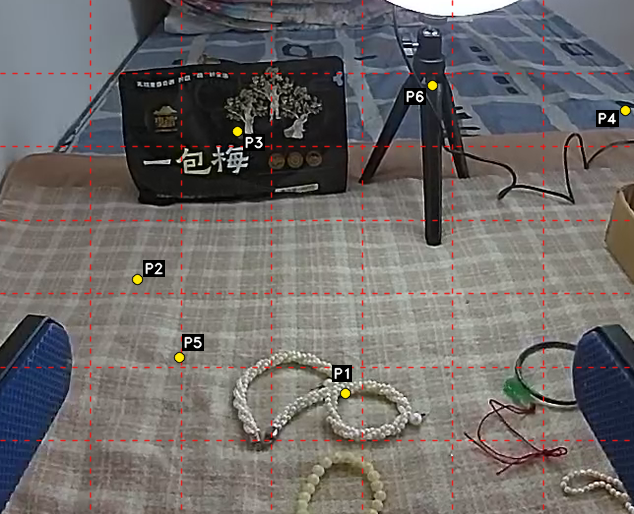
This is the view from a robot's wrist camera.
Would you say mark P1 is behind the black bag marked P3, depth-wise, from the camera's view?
No.
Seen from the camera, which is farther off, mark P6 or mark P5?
Mark P6.
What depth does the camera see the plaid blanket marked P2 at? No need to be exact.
54 centimeters.
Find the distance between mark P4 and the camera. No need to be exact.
86 centimeters.
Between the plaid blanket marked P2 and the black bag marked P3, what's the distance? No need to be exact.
19 centimeters.
